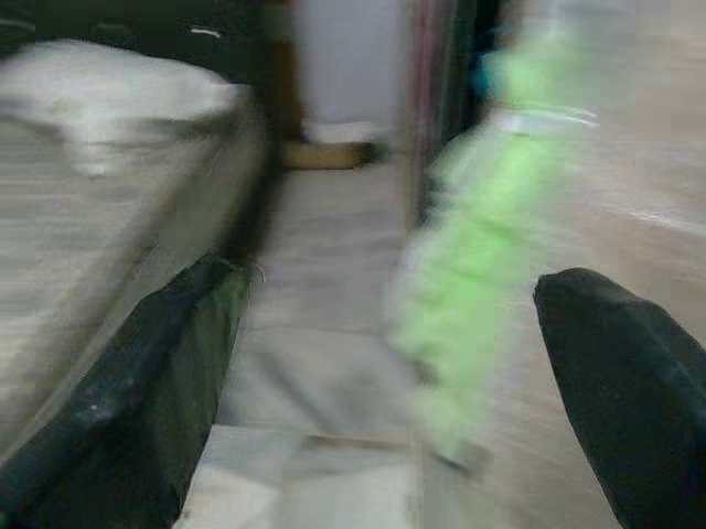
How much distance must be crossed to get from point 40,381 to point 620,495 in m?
0.65

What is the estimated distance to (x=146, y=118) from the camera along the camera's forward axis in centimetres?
94.4

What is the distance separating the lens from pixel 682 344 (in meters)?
0.07

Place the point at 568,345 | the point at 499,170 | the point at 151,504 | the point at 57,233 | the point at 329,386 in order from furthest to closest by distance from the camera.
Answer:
the point at 329,386 → the point at 57,233 → the point at 499,170 → the point at 568,345 → the point at 151,504

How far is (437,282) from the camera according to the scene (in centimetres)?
70.7

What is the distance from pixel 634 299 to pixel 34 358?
0.66 m

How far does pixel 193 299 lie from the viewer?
0.240 feet

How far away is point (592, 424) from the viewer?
81mm

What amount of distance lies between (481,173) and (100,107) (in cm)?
76.2

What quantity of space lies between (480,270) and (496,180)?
0.432 feet

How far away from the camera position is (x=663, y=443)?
2.50 inches

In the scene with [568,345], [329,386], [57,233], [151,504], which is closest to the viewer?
[151,504]

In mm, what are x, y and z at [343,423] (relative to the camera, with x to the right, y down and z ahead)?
(-18, 322, 896)

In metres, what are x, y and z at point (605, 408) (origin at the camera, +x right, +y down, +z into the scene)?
(0.043, 0.025, 0.077)

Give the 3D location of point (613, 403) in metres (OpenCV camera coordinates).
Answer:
(0.043, 0.023, 0.074)

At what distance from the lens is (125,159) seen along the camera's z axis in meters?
0.94

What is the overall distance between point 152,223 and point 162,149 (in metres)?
0.24

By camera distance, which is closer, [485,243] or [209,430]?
[209,430]

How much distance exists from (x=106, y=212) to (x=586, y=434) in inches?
34.80

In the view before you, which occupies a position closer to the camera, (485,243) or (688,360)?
(688,360)

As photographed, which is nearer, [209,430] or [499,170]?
[209,430]

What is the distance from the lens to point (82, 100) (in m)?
0.92

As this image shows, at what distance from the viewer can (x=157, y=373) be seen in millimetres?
61
